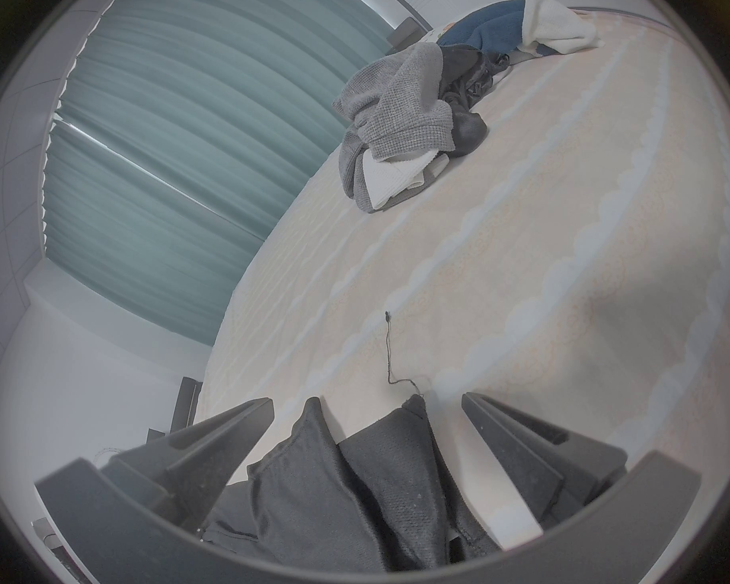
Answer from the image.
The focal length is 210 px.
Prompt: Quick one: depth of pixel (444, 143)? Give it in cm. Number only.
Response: 15.8

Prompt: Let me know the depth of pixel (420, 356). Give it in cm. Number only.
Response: 12.6

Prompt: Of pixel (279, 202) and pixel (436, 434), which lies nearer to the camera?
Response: pixel (436, 434)

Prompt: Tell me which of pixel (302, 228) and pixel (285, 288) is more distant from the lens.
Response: pixel (302, 228)

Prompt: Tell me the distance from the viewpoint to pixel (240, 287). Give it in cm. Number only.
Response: 105.7

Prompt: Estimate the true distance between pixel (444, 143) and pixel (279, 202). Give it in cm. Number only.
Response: 141.3

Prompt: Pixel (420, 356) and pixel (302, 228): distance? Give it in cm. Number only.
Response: 47.0

